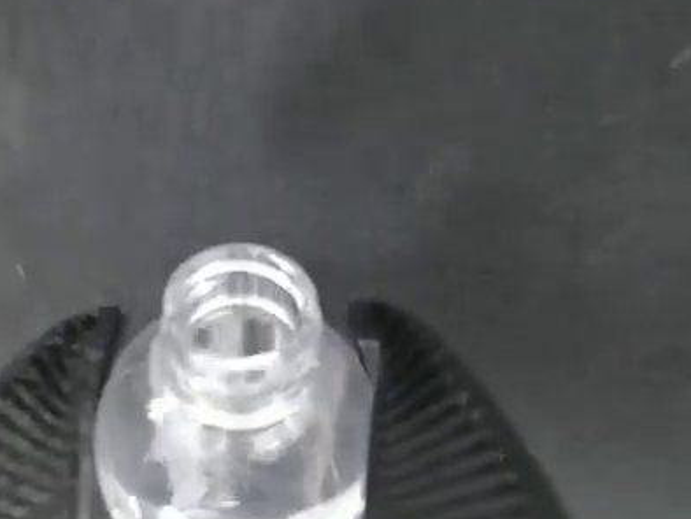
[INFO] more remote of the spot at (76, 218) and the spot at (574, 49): spot at (76, 218)
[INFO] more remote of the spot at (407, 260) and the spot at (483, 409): spot at (407, 260)
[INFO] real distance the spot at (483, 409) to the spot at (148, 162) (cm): 7.3
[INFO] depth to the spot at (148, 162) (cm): 13.9
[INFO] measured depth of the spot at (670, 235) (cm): 14.1
